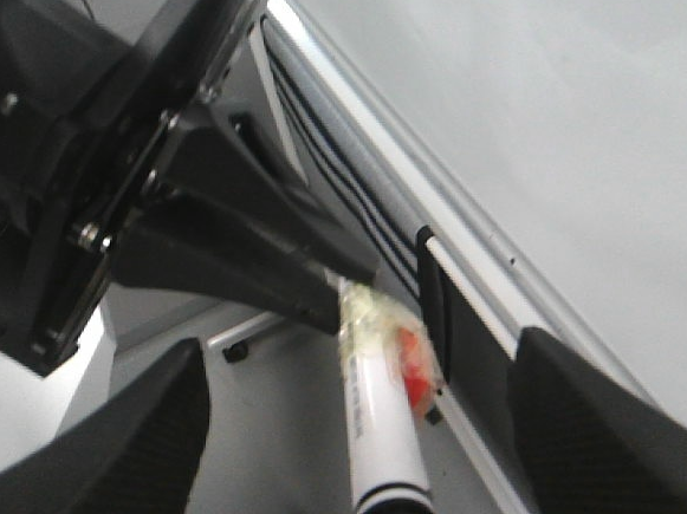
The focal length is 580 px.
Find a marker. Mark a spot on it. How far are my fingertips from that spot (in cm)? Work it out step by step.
Where the fingertips would meet: pixel (365, 375), depth ≈ 11.7 cm
Marker: pixel (380, 420), depth ≈ 11.5 cm
Ahead = object depth − fingertip depth = 11.5 − 11.7 = -0.2 cm
Right of the fingertips ≈ 0.3 cm
Down from the fingertips ≈ 0.8 cm
Distance = √(ahead² + right² + down²) = √((-0.2)² + 0.3² + 0.8²) = 0.9 cm
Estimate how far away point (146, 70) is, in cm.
15.2
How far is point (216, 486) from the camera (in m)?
1.12
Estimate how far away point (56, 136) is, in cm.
14.5
